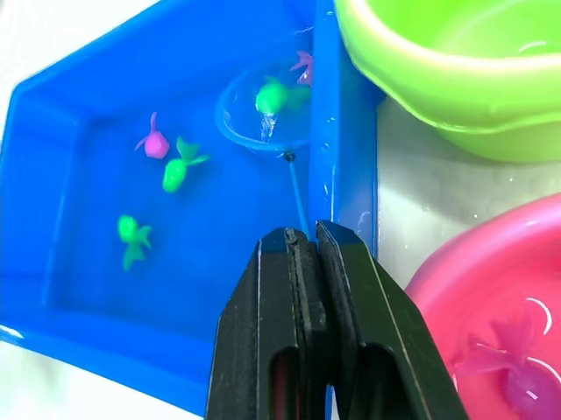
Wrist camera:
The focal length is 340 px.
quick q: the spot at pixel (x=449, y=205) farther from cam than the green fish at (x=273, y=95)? no
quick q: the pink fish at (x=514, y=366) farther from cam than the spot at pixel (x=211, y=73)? no
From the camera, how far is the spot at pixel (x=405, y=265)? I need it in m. 0.160 m
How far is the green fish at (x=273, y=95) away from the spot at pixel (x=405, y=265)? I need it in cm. 11.3 cm
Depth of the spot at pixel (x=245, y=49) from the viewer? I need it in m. 0.202 m
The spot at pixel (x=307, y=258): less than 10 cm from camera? yes
